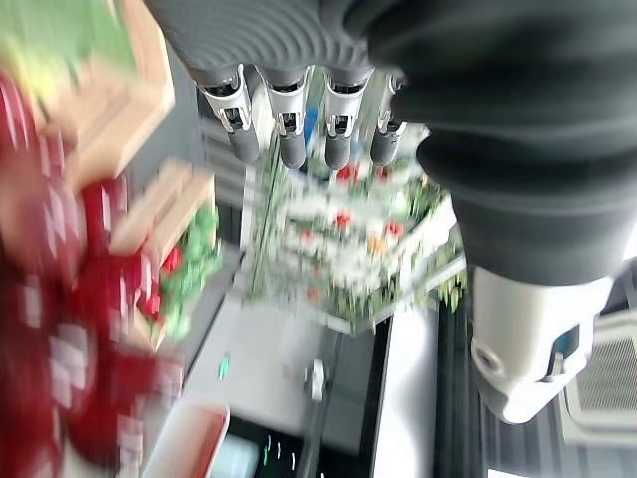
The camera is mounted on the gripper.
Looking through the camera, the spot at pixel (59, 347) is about 15.8 centimeters away.
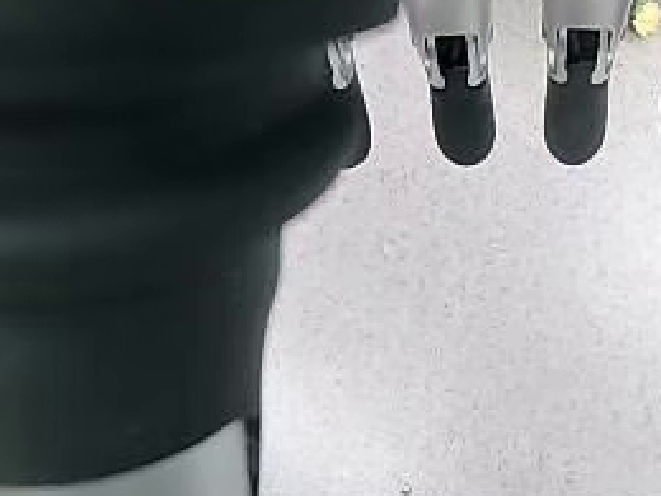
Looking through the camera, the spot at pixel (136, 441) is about 6.6 centimeters away.
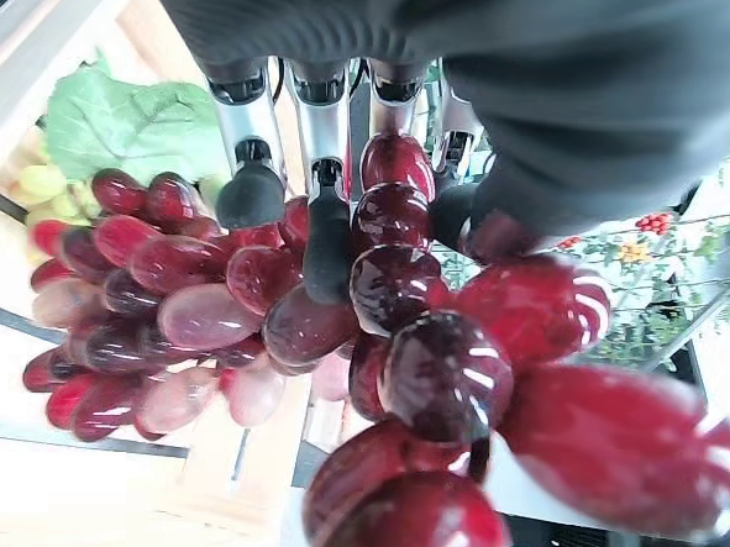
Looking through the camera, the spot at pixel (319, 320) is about 10.2 centimeters away.
